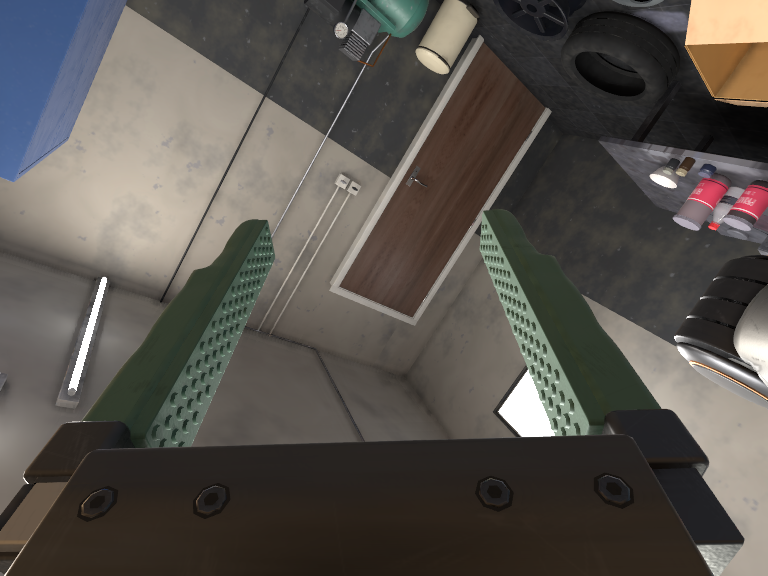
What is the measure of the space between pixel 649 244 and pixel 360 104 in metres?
2.10

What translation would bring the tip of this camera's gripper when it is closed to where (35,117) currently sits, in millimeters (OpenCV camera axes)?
(-1052, -496, 1131)

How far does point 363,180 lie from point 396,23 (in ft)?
3.32

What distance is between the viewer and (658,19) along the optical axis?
1834 mm

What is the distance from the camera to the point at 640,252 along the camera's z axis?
9.207ft

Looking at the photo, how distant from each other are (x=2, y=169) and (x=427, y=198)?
2.48m

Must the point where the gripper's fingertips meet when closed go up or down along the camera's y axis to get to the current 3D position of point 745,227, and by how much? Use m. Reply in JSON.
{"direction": "up", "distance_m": 0.213}

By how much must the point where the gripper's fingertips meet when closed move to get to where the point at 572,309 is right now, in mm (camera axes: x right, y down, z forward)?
(49, 26, -62)

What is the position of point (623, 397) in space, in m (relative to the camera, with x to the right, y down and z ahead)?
(0.045, 0.021, 0.080)

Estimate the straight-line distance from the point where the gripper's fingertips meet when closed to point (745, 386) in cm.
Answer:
30.4

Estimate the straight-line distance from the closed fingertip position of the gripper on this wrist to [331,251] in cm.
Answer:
311.0

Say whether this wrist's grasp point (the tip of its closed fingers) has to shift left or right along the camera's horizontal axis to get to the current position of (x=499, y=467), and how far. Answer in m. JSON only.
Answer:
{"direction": "right", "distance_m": 0.019}

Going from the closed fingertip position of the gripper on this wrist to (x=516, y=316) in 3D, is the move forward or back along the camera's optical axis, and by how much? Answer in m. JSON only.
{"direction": "back", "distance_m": 0.048}

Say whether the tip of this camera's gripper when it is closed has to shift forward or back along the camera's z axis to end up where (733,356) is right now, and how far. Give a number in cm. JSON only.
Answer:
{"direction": "forward", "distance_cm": 12.9}

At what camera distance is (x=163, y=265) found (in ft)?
9.14

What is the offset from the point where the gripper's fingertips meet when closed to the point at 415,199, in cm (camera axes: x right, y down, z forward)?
(24.0, -64.5, 305.6)

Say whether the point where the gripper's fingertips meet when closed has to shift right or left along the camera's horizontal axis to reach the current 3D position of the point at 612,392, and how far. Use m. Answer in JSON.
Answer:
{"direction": "right", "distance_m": 0.047}

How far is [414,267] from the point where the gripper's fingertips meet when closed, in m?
3.34

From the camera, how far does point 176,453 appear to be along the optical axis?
6.3 cm

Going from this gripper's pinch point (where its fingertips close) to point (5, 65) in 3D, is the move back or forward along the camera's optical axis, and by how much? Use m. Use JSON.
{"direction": "forward", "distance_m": 1.057}
